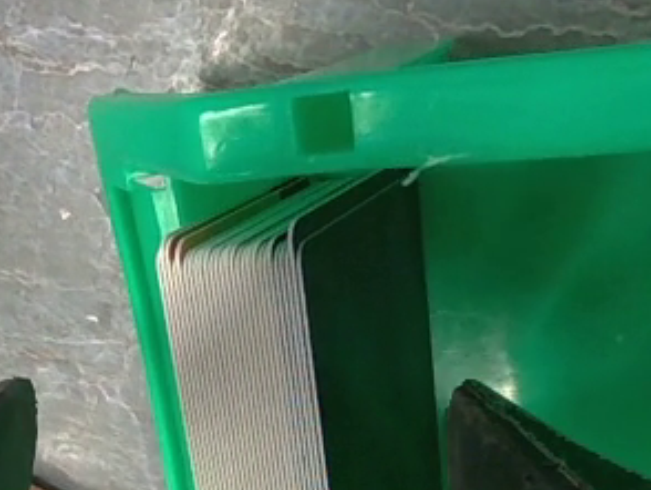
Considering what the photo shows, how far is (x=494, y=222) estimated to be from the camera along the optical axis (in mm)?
177

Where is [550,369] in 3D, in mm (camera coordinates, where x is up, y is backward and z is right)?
(-26, -182, 46)

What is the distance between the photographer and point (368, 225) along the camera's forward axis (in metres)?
0.153

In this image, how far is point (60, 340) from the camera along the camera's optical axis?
21.0 centimetres

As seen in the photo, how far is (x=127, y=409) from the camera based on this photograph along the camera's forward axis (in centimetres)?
21.1

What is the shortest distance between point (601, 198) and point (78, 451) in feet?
0.461

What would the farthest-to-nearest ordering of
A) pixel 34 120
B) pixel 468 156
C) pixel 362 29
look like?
pixel 34 120 > pixel 362 29 > pixel 468 156

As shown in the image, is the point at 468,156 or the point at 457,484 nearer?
the point at 468,156

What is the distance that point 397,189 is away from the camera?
0.167 metres

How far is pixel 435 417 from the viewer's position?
18.8 cm

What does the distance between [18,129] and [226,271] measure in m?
0.093

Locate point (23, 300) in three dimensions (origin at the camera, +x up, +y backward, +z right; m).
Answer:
(-0.014, -0.210, -0.075)

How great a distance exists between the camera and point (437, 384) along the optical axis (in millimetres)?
189

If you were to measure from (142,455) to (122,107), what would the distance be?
0.123 meters

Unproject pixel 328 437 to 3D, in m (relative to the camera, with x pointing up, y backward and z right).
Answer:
(-0.030, -0.136, 0.000)

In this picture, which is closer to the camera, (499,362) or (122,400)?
(499,362)

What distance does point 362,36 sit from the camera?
0.173 meters

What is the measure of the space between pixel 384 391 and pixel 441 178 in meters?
0.045

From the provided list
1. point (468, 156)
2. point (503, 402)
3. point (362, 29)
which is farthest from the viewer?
point (362, 29)

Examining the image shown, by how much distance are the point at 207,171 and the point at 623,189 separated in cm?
9.5

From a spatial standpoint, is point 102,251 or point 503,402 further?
point 102,251

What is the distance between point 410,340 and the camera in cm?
17.4

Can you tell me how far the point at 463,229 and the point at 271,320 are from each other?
0.062 meters
